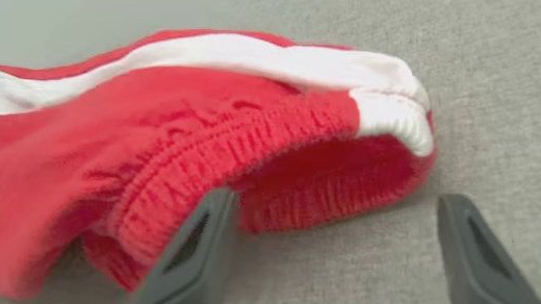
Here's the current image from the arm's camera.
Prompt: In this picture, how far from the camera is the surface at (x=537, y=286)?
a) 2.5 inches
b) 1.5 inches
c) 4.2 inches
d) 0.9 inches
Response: c

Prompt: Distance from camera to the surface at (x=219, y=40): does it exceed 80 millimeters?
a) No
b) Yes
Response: b

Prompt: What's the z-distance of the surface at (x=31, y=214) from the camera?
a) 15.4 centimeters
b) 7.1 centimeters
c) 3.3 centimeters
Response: a

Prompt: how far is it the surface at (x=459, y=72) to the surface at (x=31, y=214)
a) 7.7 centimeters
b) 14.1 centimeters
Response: b

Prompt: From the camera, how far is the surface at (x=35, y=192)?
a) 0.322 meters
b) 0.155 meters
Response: b

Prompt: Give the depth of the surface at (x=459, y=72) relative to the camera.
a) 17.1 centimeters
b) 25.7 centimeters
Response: a

